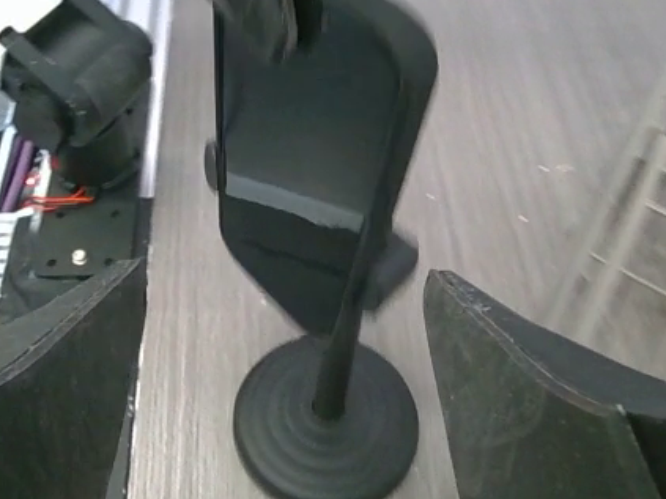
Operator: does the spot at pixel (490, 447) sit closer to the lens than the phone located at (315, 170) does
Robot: yes
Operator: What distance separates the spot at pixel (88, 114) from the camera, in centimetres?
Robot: 35 centimetres
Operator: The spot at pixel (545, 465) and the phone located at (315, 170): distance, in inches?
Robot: 5 inches
